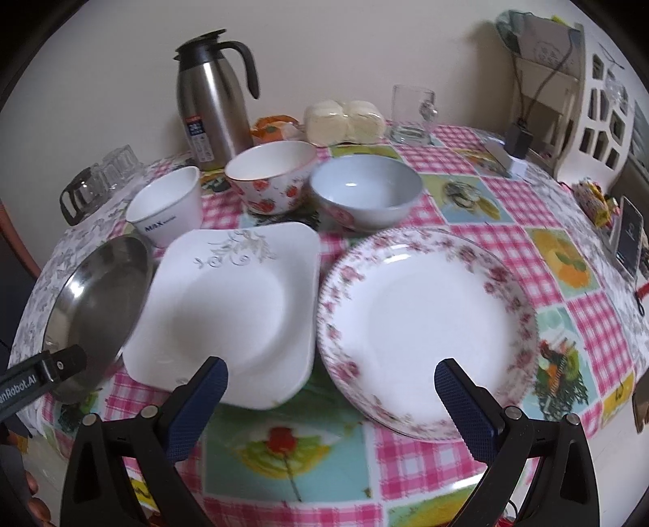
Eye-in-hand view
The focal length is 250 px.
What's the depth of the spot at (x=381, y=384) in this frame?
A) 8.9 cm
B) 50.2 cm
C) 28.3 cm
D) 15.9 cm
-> D) 15.9 cm
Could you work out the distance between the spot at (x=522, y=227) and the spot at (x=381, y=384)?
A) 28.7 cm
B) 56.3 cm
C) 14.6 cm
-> A) 28.7 cm
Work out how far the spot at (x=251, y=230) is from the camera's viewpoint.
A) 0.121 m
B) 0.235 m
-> B) 0.235 m
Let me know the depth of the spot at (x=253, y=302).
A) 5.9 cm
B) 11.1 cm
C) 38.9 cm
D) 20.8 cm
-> D) 20.8 cm
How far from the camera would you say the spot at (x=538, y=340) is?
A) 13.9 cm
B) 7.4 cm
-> A) 13.9 cm
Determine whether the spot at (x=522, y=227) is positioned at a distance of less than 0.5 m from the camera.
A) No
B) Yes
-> B) Yes
